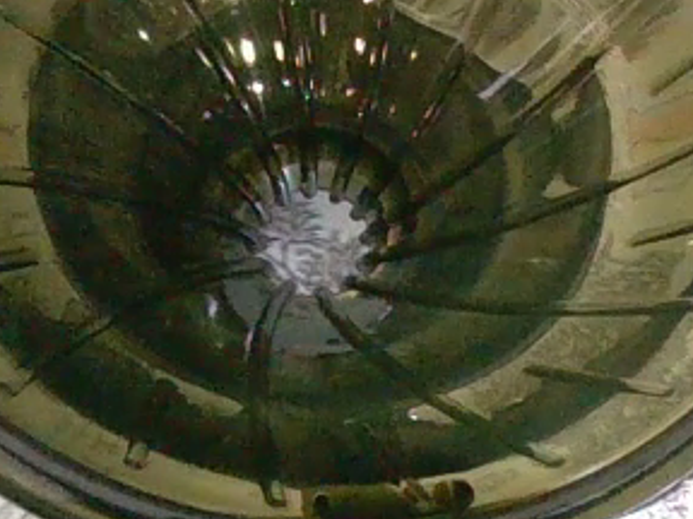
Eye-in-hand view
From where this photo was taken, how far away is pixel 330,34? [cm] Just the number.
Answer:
15.0
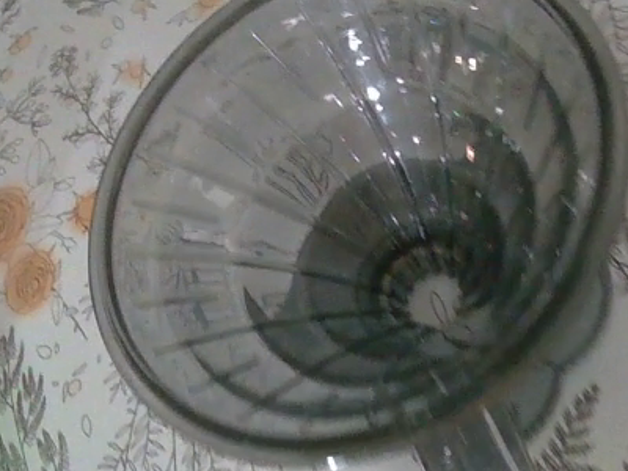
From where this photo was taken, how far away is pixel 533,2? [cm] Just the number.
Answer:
11.4
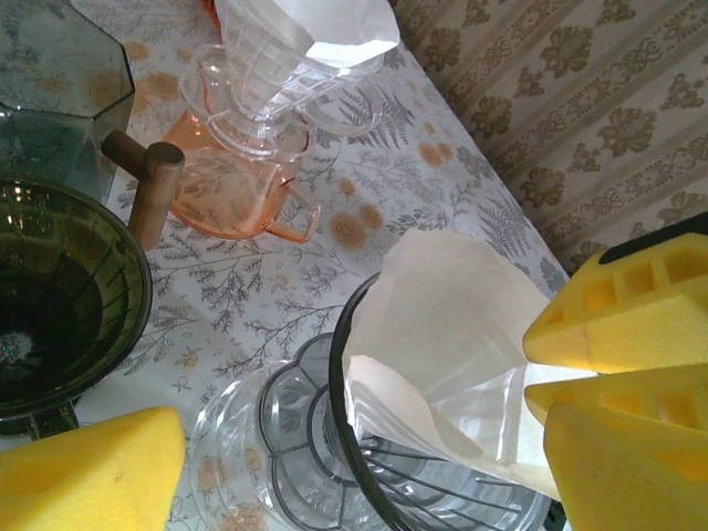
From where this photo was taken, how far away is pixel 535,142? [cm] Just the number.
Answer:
66.7
